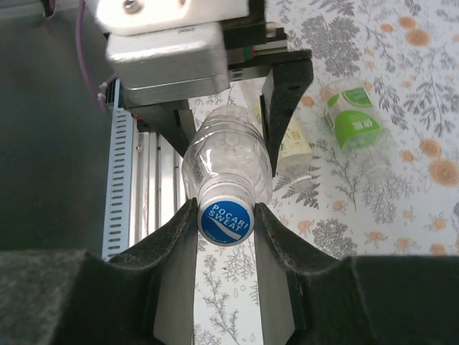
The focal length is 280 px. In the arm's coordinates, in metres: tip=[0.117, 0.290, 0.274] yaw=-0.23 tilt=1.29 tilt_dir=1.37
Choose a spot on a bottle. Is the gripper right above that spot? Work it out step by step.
Bottle: at (226, 154)
Going straight down, the gripper lands at: (227, 207)
Error right in the picture ≈ -0.003 m
Error up in the picture ≈ 0.037 m
Picture right, in the arm's axes = (cos(yaw), sin(yaw)) = (cos(-0.23), sin(-0.23)) = (0.974, -0.228)
Picture up, in the arm's axes = (-sin(yaw), cos(yaw)) = (0.228, 0.974)
Move = error right · picture right + error up · picture up = -0.003 · (0.974, -0.228) + 0.037 · (0.228, 0.974) = (0.006, 0.037) m
New position = tip + move = (0.117, 0.290) + (0.006, 0.037) = (0.123, 0.327) m
Length of the move = √(0.006² + 0.037²) = 0.037 m
Lined up (within 0.02 m)? 0.037 ≥ 0.02, so no
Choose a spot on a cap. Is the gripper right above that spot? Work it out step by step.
Cap: at (225, 219)
Going straight down, the gripper lands at: (227, 207)
Error right in the picture ≈ 0.000 m
Error up in the picture ≈ -0.007 m
Picture right, in the arm's axes = (cos(yaw), sin(yaw)) = (cos(-0.23), sin(-0.23)) = (0.974, -0.228)
Picture up, in the arm's axes = (-sin(yaw), cos(yaw)) = (0.228, 0.974)
Move = error right · picture right + error up · picture up = 0.000 · (0.974, -0.228) + (-0.007) · (0.228, 0.974) = (-0.002, -0.007) m
New position = tip + move = (0.117, 0.290) + (-0.002, -0.007) = (0.115, 0.283) m
Length of the move = √((-0.002)² + (-0.007)²) = 0.007 m
Lined up (within 0.02 m)? 0.007 < 0.02, so yes
